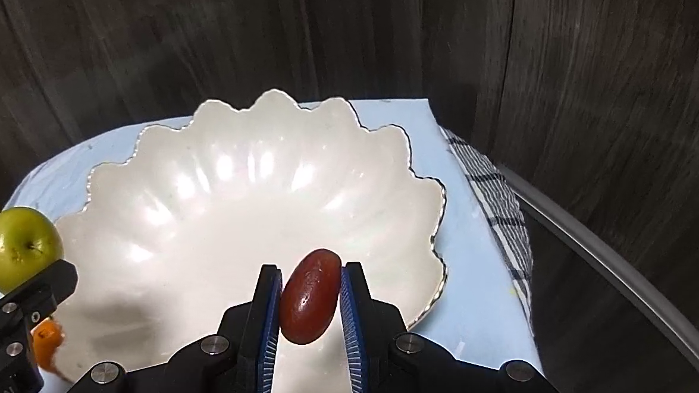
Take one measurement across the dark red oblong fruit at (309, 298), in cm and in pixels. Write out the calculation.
Actual span ≈ 3.2 cm
Edge pixels: (297, 344), (323, 248)
Span in the image = √((323 − 297)² + (344 − 248)²) = 99 px
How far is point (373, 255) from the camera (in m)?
0.249
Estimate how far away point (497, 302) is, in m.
0.214
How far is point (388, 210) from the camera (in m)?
0.253
